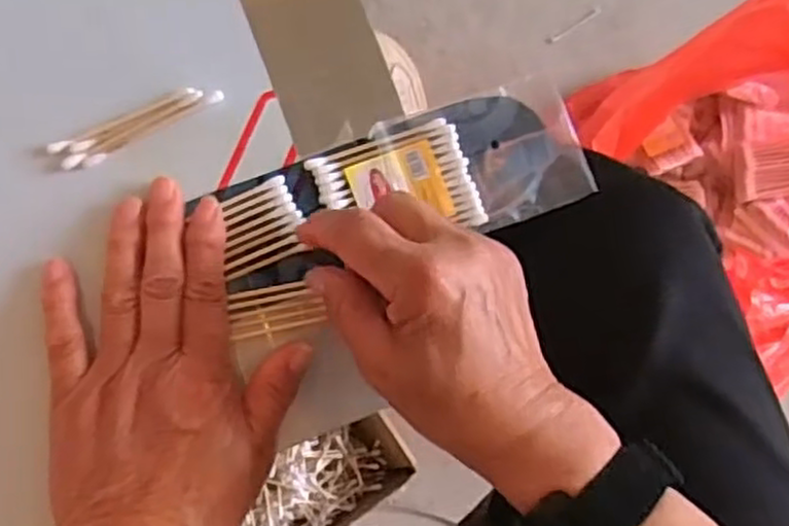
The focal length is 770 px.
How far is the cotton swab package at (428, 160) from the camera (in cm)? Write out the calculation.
Endpoints: (225, 277), (576, 134)
Real size ≈ 18.4 cm
Size in pixels = sqrt((576 - 225)^2 + (277 - 134)^2) = 379 px
Depth = focal length * real size / size in pixels = 770 * 18.4 / 379 = 37.4 cm
